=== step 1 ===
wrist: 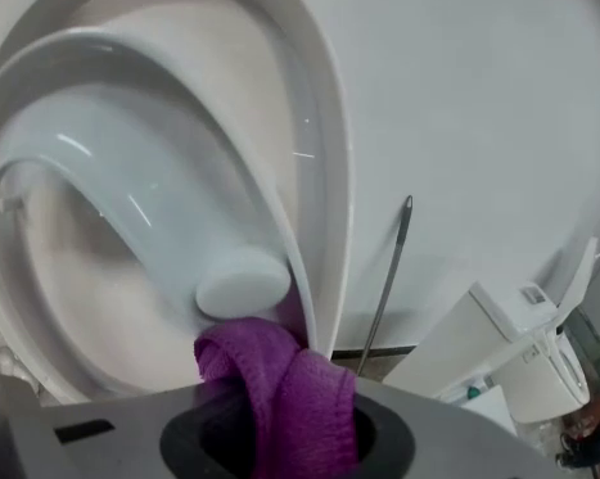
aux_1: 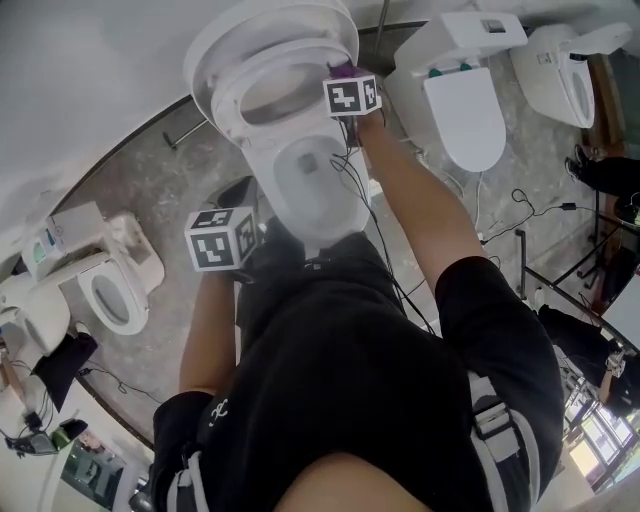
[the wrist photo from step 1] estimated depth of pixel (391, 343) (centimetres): 86
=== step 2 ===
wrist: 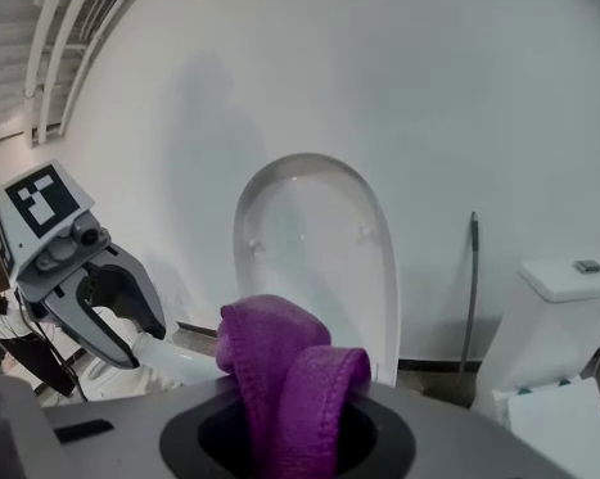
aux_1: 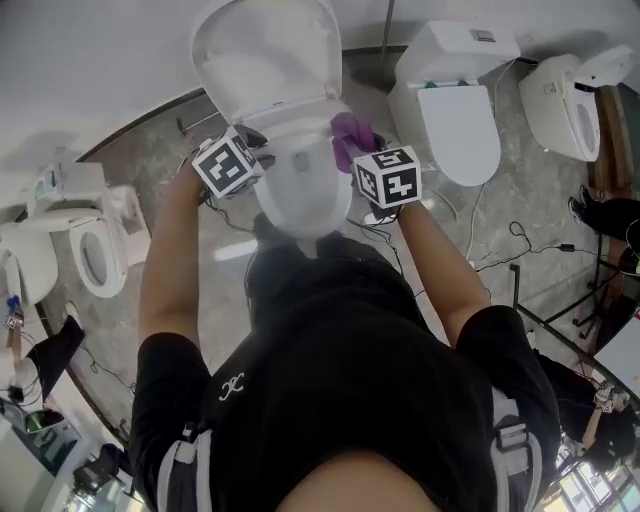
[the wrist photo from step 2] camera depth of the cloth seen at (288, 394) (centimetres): 7
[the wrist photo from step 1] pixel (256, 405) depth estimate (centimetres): 6
